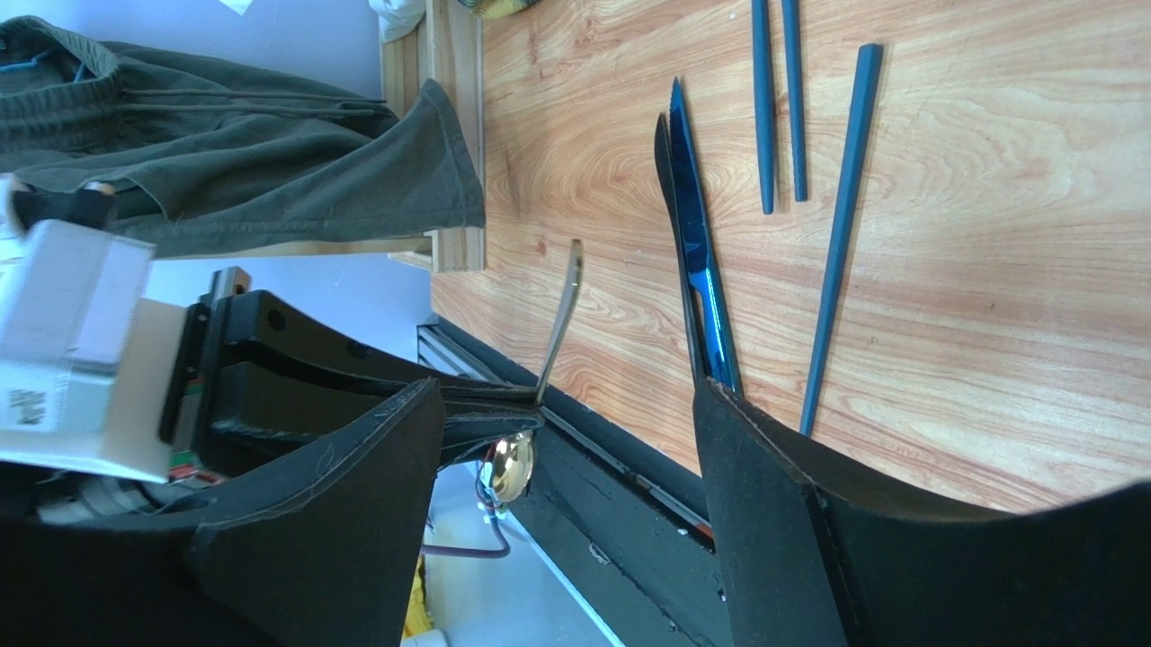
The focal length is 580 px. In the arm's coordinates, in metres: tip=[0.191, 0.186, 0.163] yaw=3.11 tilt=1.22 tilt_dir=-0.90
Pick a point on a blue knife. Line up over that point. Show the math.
Blue knife: at (696, 256)
Spot straight below the gripper: (914, 347)
Offset right in the image: about -0.119 m
Offset up in the image: about 0.038 m
Image right, in the arm's axes = (cos(yaw), sin(yaw)) = (cos(3.11), sin(3.11)) = (-1.000, 0.032)
Image up, in the arm's axes = (-sin(yaw), cos(yaw)) = (-0.032, -1.000)
Move = offset right * image right + offset up * image up = -0.119 * (-1.000, 0.032) + 0.038 * (-0.032, -1.000) = (0.118, -0.042) m
New position = tip + move = (0.191, 0.186) + (0.118, -0.042) = (0.309, 0.144) m
Length of the move = sqrt(0.118^2 + (-0.042)^2) = 0.125 m
Lined up to begin with (within 0.02 m)? 0.125 >= 0.02, so no
